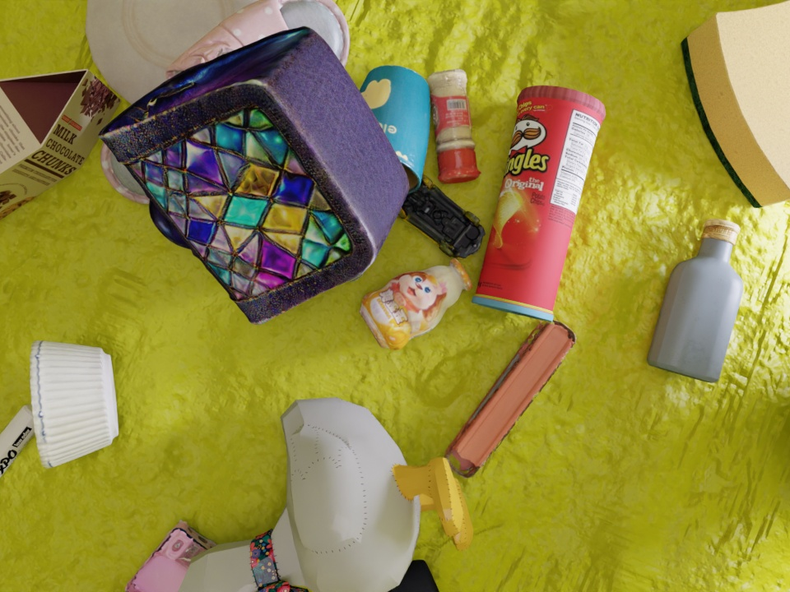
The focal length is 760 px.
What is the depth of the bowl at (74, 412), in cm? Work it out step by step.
Opposite edges: (55, 341), (55, 466)
True size ~ 11.4 cm
Size in pixels = 466 - 341 = 125 px
Depth = focal length * true size / size in pixels = 760 * 11.4 / 125 = 69.3 cm
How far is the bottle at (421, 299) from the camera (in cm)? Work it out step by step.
Opposite edges: (370, 330), (466, 271)
True size ~ 11.0 cm
Size in pixels = sqrt((466 - 370)**2 + (330 - 271)**2) = 113 px
Depth = focal length * true size / size in pixels = 760 * 11.0 / 113 = 74.0 cm
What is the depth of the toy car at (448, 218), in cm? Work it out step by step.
Opposite edges: (410, 191), (478, 250)
True size ~ 9.0 cm
Size in pixels = sqrt((478 - 410)**2 + (250 - 191)**2) = 90 px
Depth = focal length * true size / size in pixels = 760 * 9.0 / 90 = 76.0 cm
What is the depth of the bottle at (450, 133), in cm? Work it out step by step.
Opposite edges: (446, 70), (459, 182)
True size ~ 11.3 cm
Size in pixels = sqrt((459 - 446)**2 + (182 - 70)**2) = 113 px
Depth = focal length * true size / size in pixels = 760 * 11.3 / 113 = 76.0 cm
